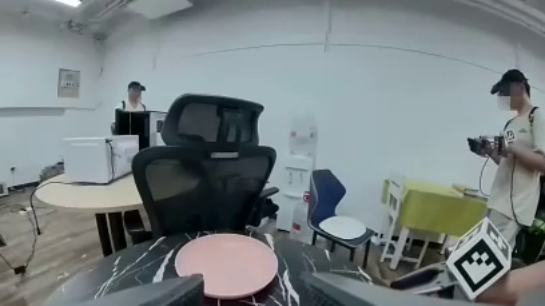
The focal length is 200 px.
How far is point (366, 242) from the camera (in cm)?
135.6
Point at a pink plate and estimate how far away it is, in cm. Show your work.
Position in the image: (235, 265)
Edges: (175, 266), (277, 266)
Size in the image = 277 − 175 = 102 px
Real size ≈ 24.1 cm
Distance = focal length × real size / size in the image = 200 × 24.1 / 102 = 47.3 cm
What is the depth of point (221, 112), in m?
0.56
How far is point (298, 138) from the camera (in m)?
2.05
